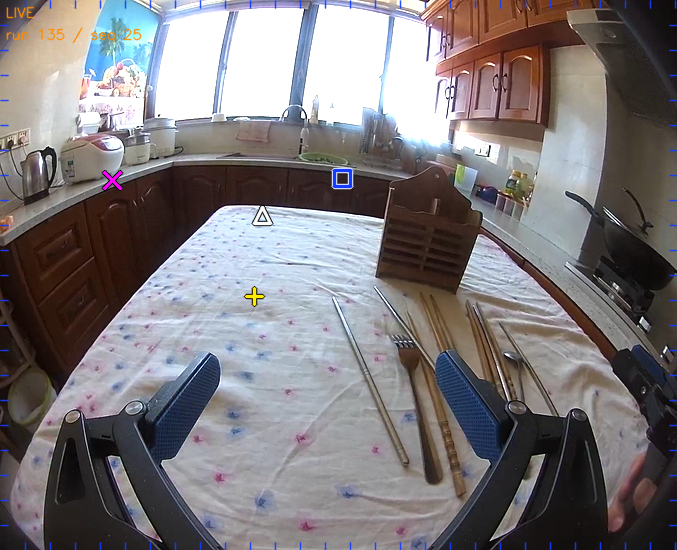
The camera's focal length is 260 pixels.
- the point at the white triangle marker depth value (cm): 60.2
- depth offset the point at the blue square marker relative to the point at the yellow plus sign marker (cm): 102.6
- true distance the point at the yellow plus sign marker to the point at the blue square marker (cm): 118.3
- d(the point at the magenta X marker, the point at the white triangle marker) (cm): 80.9
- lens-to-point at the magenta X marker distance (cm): 76.9
